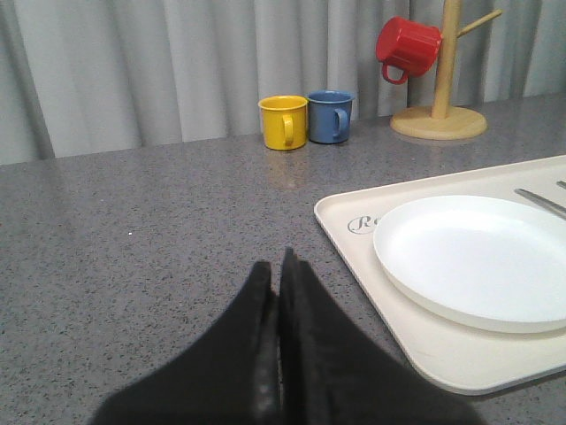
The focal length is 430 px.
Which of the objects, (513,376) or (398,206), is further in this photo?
(398,206)

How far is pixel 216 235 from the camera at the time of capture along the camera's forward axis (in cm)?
45.5

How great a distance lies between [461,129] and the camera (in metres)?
0.67

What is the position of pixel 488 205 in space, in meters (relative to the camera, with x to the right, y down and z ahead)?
(0.206, 0.013, 0.440)

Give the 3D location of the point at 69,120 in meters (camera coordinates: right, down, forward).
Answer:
(-0.329, -0.110, 0.671)

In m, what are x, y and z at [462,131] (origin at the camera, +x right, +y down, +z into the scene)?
(0.272, -0.094, 0.667)

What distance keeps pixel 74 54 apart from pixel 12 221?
265 mm

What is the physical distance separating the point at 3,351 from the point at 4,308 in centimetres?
5.5

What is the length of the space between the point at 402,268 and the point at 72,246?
33.1 cm

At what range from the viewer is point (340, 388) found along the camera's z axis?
0.06 m

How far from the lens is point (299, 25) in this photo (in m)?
0.70

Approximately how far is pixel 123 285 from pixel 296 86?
462 mm

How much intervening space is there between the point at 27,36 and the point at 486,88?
0.77 m

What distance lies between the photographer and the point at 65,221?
1.650 ft

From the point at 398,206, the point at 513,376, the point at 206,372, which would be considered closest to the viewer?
the point at 206,372

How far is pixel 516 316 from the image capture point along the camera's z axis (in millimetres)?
322

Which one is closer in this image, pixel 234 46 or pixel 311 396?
pixel 311 396

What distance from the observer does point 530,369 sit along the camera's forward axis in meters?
0.28

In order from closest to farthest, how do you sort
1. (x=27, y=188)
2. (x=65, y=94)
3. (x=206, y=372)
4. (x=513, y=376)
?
1. (x=206, y=372)
2. (x=513, y=376)
3. (x=27, y=188)
4. (x=65, y=94)

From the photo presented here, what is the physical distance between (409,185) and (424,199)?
58 mm

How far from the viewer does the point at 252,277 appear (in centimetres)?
11.1

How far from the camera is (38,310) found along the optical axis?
0.37m

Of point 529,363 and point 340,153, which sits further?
point 340,153
